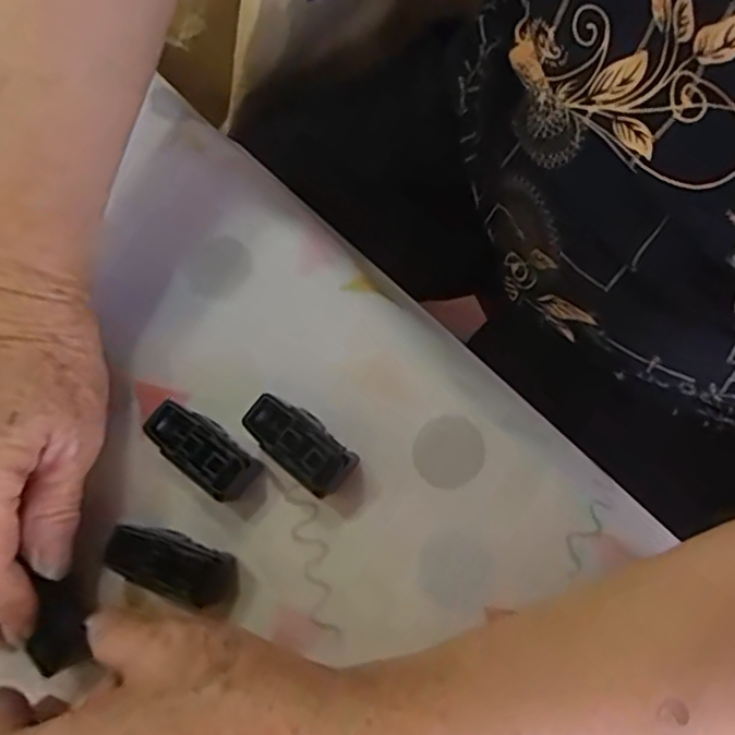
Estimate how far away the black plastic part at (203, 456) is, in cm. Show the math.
Edges: (153, 411), (248, 488)
True size ≈ 5.6 cm
Size in pixels = √((248 − 153)² + (488 − 411)²) = 122 px
Focal length ≈ 670 px
Depth = focal length × true size ÷ size in pixels = 670 × 5.6 ÷ 122 = 30.8 cm
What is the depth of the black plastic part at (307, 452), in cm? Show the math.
Edges: (252, 404), (344, 483)
True size ≈ 5.4 cm
Size in pixels = √((344 − 252)² + (483 − 404)²) = 121 px
Depth = focal length × true size ÷ size in pixels = 670 × 5.4 ÷ 121 = 29.9 cm
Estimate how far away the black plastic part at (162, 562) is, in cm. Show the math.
Edges: (108, 540), (237, 593)
True size ≈ 6.1 cm
Size in pixels = √((237 − 108)² + (593 − 540)²) = 139 px
Depth = focal length × true size ÷ size in pixels = 670 × 6.1 ÷ 139 = 29.4 cm
